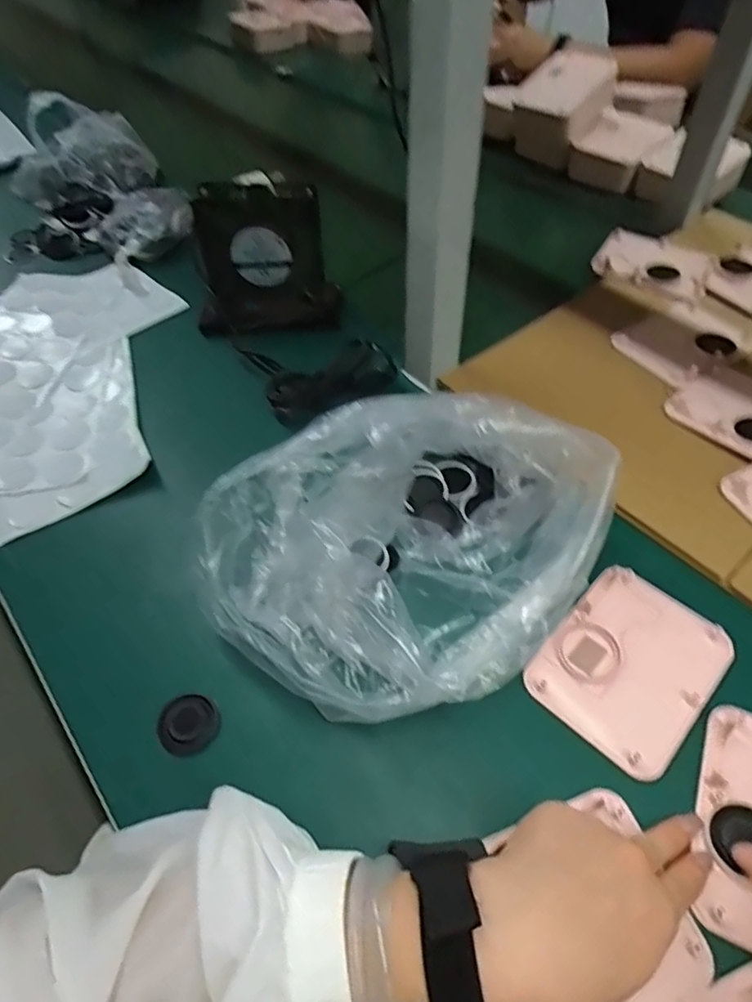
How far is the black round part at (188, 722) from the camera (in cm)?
38.8
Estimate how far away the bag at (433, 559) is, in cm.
41.0
